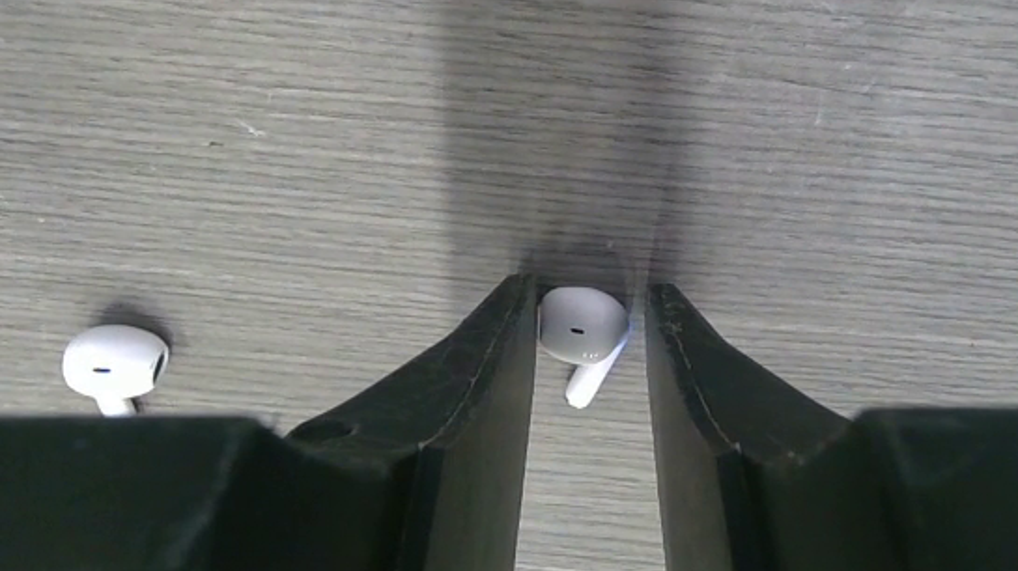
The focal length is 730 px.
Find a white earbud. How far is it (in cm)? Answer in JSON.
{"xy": [114, 362], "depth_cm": 14.8}
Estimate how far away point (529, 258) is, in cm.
14.6
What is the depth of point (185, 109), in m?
0.132
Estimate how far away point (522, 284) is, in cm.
14.0
